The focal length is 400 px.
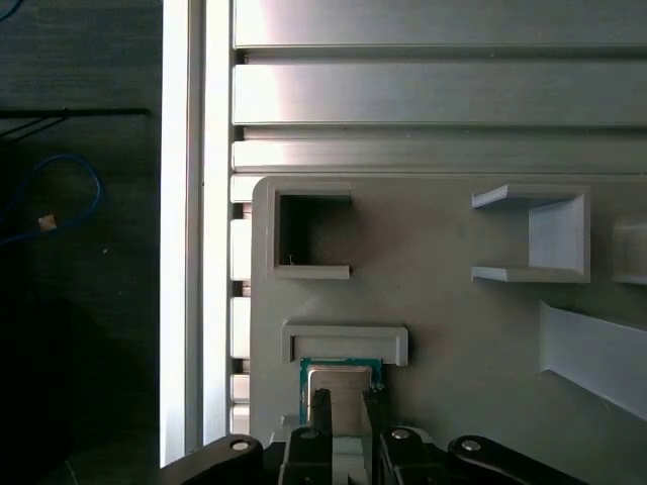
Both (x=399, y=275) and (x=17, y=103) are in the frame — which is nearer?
(x=399, y=275)

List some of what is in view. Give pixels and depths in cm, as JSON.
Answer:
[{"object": "cpu", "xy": [341, 376], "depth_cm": 18.1}, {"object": "grey fixture tray", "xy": [455, 333], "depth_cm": 19.5}]

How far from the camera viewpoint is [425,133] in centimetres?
20.5

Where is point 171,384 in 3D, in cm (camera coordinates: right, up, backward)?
(-7.9, -7.1, -20.8)

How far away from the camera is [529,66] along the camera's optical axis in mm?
201

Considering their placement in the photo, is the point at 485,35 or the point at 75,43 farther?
the point at 75,43

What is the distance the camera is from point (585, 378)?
6.38 inches

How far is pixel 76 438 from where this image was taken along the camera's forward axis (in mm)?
1088

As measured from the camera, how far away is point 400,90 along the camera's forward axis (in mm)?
203

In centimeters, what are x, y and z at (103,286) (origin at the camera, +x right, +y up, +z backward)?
(-59.5, -10.5, -108.3)

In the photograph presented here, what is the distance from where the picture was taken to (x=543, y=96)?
0.201 meters

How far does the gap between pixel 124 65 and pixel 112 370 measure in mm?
837

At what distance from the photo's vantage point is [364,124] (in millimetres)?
205

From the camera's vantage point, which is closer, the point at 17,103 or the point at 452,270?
the point at 452,270

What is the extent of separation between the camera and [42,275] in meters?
1.091

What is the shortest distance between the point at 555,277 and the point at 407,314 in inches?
2.67

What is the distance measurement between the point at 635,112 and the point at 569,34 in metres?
0.051

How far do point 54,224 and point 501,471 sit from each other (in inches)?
50.35
